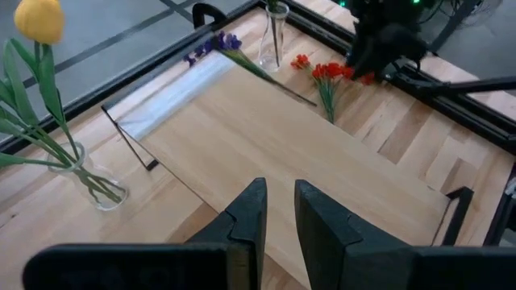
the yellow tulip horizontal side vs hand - left
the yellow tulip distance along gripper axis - 15 centimeters
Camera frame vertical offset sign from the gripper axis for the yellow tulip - up
